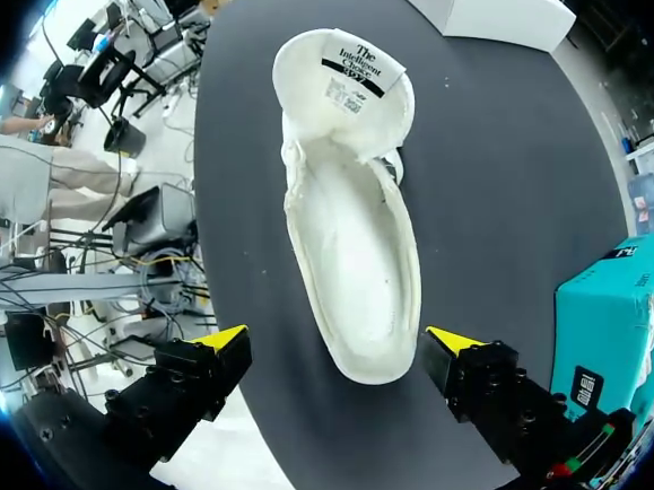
Prompt: Would you say the point at (429, 262) sits under 0.35m away from the camera?
Response: Yes.

Prompt: How far does the camera sit from the point at (427, 171)? Roughly is fine. Tell me briefly.
Response: That's 0.23m.

Prompt: What is the distance between the point at (249, 177) and the point at (504, 306), measured point to point? Roughly is fine. Tell me briefly.
Response: They're about 0.32m apart.

Prompt: Estimate the camera's range to the point at (249, 177). Roughly is fine. Tell me briefly.
Response: 0.26m or so.

Prompt: What distance separates the point at (491, 114) from the camera? Roughly is fine. Tell me briefly.
Response: The point at (491, 114) sits about 0.22m away.

Prompt: Camera-to-point at (504, 306) range? Roughly is fine. Tell me briefly.
Response: I'd estimate 0.20m.

Prompt: How far into the scene is the point at (421, 213), counting from the camera? Roughly is fine. Tell me briefly.
Response: It's about 0.23m away.

